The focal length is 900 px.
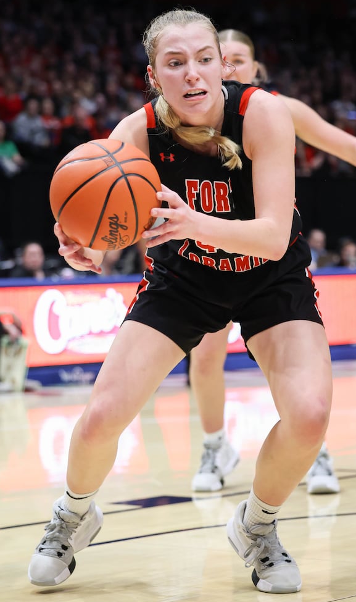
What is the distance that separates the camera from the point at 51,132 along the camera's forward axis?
39.7 ft

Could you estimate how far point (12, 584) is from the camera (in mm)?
2953

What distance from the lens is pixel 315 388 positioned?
9.09ft

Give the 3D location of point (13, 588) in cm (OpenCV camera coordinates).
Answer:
(-53, 93, 291)

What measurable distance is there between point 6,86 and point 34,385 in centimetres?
540

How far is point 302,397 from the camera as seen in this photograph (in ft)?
9.03

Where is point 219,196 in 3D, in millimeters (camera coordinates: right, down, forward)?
(136, -337, 2901)

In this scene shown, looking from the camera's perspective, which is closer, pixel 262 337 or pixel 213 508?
pixel 262 337

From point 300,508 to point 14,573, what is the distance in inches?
55.9

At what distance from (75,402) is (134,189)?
5389 millimetres

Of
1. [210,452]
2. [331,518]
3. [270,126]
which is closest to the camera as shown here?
[270,126]

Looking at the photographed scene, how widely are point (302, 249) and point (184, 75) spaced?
76cm

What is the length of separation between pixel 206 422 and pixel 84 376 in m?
4.48

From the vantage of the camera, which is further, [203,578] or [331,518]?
[331,518]

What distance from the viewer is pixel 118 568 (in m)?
3.12

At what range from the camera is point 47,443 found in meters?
5.80

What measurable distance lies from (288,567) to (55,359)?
6062 millimetres

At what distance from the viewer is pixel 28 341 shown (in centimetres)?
846

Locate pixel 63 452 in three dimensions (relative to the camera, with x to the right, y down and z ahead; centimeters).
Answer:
(-70, 93, 550)

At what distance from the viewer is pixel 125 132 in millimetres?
2974

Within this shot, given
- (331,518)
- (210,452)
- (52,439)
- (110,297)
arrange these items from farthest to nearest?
(110,297)
(52,439)
(210,452)
(331,518)

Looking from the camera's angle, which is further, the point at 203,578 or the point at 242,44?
the point at 242,44

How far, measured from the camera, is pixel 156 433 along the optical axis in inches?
243
